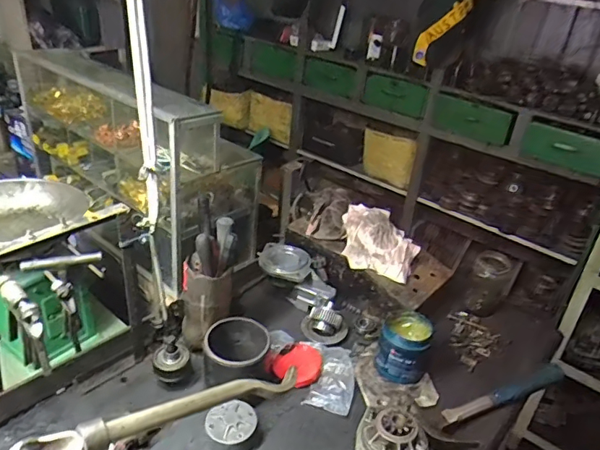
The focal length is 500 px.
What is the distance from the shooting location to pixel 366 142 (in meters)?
2.065

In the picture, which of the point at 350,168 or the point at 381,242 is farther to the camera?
the point at 350,168

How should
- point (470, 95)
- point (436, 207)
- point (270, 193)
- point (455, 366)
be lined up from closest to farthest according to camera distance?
point (455, 366) < point (470, 95) < point (436, 207) < point (270, 193)

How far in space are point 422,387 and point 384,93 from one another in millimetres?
1223

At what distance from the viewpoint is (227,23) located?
232.7 centimetres

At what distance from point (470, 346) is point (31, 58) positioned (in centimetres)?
119.9

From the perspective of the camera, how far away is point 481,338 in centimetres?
103.4

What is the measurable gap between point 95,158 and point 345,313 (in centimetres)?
67.9

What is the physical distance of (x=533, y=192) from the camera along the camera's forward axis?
170.9 cm

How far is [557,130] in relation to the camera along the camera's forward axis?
58.64 inches

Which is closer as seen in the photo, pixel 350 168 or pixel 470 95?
pixel 470 95

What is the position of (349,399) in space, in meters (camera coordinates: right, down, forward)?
(0.085, 0.300, 0.862)

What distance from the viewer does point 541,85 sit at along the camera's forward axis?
1.543 m

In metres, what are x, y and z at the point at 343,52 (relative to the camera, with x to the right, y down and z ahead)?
(0.181, -0.725, 2.108)

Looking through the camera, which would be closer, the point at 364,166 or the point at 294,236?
the point at 294,236

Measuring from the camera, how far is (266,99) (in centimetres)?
233.4

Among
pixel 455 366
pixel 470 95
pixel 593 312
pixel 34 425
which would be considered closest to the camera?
pixel 34 425

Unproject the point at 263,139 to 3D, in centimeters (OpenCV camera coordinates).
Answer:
(-17.0, -39.9, 233.3)

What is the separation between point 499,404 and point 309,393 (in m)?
0.329

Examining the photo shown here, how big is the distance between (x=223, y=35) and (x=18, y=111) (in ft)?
4.139

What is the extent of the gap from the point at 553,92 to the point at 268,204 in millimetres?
938

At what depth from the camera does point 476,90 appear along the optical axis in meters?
1.683

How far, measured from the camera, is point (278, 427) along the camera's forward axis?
0.811 meters
